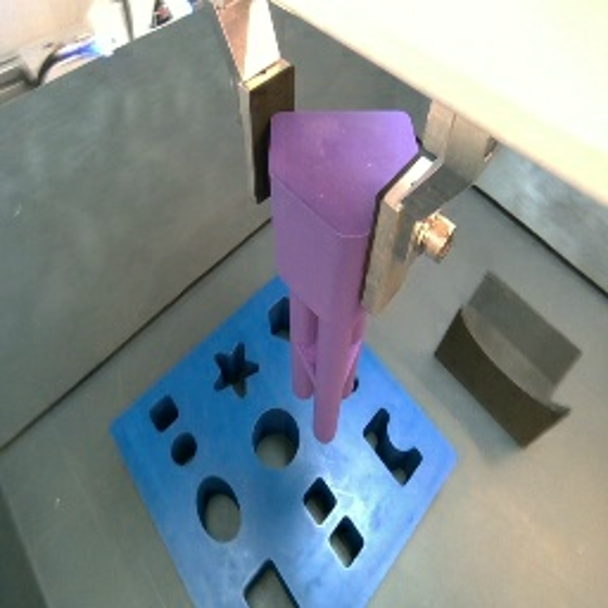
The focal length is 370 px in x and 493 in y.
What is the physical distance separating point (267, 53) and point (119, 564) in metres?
0.34

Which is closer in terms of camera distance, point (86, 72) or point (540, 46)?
point (540, 46)

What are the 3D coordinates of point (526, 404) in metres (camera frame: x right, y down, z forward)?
(0.227, 0.073, 0.365)

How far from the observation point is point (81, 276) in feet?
1.14

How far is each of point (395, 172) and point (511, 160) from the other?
1.619 feet

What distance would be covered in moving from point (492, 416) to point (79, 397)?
0.45 m

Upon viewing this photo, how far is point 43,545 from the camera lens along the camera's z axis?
1.095 feet

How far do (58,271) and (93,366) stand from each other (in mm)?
107

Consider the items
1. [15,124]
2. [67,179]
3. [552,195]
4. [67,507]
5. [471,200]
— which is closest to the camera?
[15,124]

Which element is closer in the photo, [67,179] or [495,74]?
[495,74]

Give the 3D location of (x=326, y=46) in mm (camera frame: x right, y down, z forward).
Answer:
(38, -247, 468)

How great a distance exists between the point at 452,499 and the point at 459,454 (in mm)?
38

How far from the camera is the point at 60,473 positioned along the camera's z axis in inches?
14.19

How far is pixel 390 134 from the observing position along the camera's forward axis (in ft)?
0.48

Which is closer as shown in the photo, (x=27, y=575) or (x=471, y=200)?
(x=27, y=575)

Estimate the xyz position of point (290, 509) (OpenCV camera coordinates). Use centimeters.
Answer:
(-0.5, 12.8, 31.1)

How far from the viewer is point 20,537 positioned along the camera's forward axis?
1.099ft

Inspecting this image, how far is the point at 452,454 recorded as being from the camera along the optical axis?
337mm

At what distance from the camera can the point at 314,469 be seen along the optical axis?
32.6 centimetres

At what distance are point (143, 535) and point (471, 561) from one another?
0.31 metres

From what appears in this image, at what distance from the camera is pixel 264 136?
6.17 inches

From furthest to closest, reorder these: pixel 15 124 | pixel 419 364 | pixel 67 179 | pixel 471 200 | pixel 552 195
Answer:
pixel 471 200, pixel 552 195, pixel 419 364, pixel 67 179, pixel 15 124

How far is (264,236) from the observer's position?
505 mm
